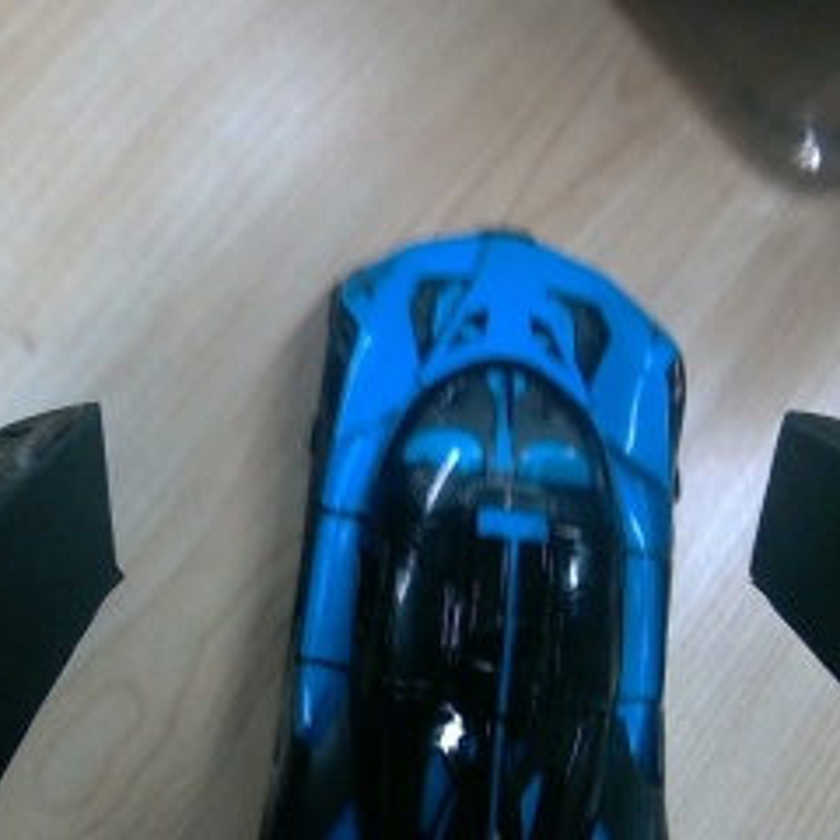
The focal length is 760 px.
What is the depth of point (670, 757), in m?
0.147
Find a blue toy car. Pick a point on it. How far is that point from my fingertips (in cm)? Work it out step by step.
Where the fingertips would meet: pixel (428, 470), depth ~ 11.4 cm
Blue toy car: pixel (470, 726), depth ~ 11.7 cm
Forward = object depth - fingertip depth = 11.7 - 11.4 = 0.3 cm
Right of the fingertips ~ 0.7 cm
Down from the fingertips ~ 4.0 cm
Straight-line distance = sqrt(forward**2 + right**2 + down**2) = sqrt(0.3**2 + 0.7**2 + 4.0**2) = 4.1 cm
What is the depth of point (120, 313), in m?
0.160
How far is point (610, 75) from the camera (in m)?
0.184
